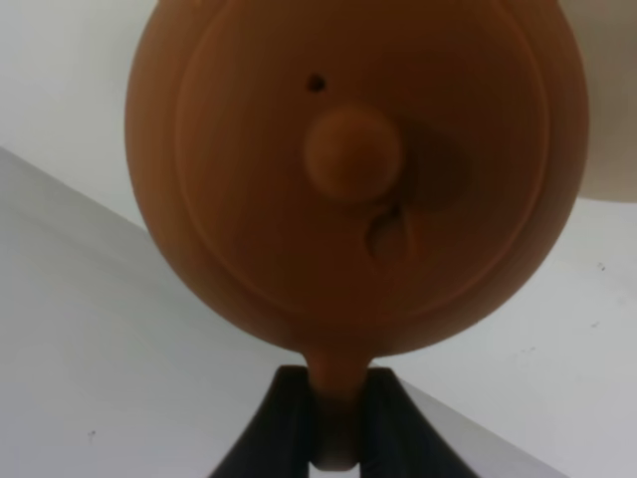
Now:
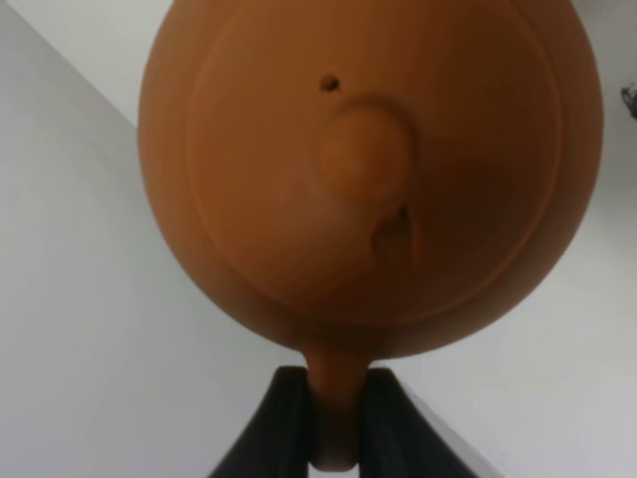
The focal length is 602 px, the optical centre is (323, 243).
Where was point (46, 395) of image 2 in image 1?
out of view
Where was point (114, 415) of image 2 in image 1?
out of view
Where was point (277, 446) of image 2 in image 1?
on the gripper
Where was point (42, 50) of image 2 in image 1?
out of view
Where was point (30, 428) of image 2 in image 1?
out of view
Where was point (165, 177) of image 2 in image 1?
moved
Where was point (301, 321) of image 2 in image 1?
moved
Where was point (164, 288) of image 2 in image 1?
out of view
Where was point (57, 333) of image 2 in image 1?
out of view
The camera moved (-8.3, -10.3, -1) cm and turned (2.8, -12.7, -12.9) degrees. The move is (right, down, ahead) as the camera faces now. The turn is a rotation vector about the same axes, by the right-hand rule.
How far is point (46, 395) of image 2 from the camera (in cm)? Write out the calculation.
Same point in image 1: out of view, so can't triangulate
Depth ~ 36.7 cm
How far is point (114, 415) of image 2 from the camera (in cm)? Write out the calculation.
Same point in image 1: out of view, so can't triangulate
Depth ~ 37.8 cm
